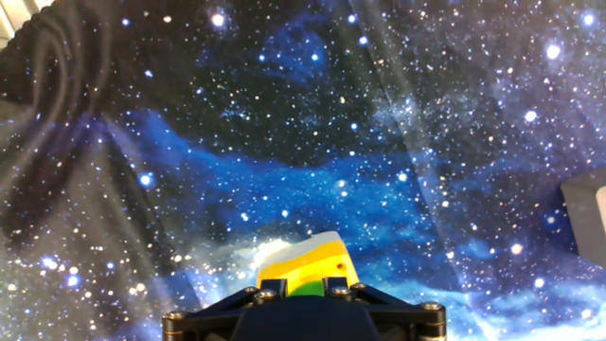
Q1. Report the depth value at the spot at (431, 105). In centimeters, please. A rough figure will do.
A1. About 35 cm

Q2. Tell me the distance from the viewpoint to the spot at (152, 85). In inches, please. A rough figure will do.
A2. About 13 in

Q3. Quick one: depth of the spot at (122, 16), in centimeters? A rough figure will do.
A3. About 33 cm

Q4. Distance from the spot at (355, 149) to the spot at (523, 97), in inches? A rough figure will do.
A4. About 6 in

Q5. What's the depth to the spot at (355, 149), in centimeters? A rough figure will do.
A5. About 35 cm

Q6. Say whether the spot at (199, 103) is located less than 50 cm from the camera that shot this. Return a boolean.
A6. True

